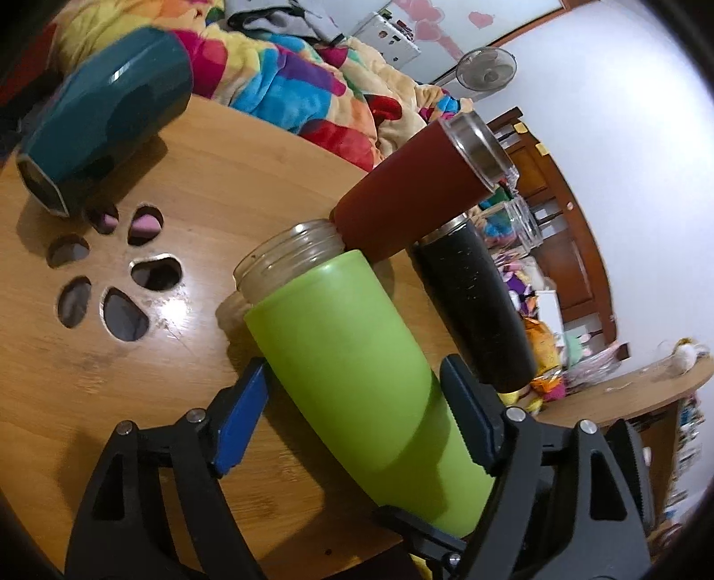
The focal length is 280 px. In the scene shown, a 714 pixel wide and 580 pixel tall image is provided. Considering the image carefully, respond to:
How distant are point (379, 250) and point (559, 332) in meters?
0.971

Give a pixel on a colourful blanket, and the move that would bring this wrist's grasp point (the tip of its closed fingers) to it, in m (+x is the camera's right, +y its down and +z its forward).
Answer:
(286, 80), offset (-0.105, -0.343, 0.181)

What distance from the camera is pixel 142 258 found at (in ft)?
0.335

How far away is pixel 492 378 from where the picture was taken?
266mm

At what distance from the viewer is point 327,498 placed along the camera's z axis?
0.385 ft

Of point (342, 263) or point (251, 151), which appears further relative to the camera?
point (251, 151)

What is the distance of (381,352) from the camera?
104mm

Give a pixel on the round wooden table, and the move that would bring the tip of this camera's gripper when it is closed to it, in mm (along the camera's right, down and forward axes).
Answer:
(147,393), offset (-88, 10, -46)

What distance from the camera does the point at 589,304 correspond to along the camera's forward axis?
895mm

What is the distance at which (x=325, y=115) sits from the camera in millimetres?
366

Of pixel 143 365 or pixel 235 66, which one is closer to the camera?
pixel 143 365

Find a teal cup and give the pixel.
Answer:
(107,116)

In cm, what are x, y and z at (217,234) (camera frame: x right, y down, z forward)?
(-7.8, -3.0, 13.6)

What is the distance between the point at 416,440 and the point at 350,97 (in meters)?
0.504

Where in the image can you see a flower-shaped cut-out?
(116, 277)

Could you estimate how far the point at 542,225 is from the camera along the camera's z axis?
3.701 ft

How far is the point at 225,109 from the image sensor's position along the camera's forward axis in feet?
0.561

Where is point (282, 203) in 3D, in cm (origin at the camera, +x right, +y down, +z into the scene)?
(-5.1, -5.8, 17.8)

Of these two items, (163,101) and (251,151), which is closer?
(163,101)

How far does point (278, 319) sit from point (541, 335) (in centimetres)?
87.4

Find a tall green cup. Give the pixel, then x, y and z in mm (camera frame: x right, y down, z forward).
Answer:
[353,375], at (-1, 33, 99)

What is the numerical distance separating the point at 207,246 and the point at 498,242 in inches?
10.88
